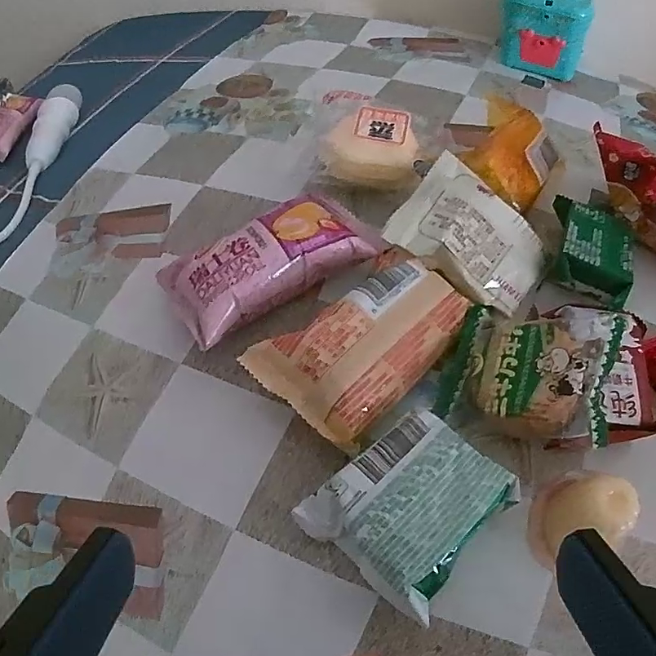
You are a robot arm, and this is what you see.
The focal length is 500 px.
> Which is nearer to us in this shot, the barcode or the pink pillow pack? Answer in JSON.
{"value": "barcode"}
> Let me know the depth of the glossy checked tablecloth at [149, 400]. Give it in inches. Answer in JSON.
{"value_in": 9}
> Please, the length of the pink pillow pack (inches)? Answer in JSON.
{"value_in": 4}
> Give an estimate of the distance between the barcode at [393, 445] and the glossy checked tablecloth. Give it in inches. Answer in JSON.
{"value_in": 5}
